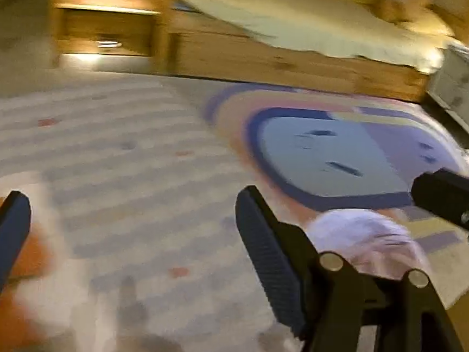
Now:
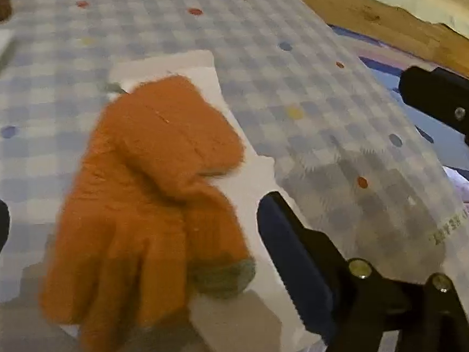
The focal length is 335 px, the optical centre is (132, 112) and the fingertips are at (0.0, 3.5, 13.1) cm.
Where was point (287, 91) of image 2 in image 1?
[116, 192]
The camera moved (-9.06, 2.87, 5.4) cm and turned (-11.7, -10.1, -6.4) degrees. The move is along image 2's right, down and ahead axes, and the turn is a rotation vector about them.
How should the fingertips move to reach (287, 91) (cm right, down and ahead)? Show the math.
In image 1: (116, 192)
Lens distortion: too large to triangulate
Depth ≈ 24.7 cm
Right of the camera ≈ 12.5 cm
Down from the camera ≈ -1.7 cm
From the fingertips = (right, down, depth) - fingertips = (12.5, -1.7, 24.7) - (0.0, 3.5, 13.1) = (12.5, -5.2, 11.6) cm
Would the fingertips close on that exact spot? no
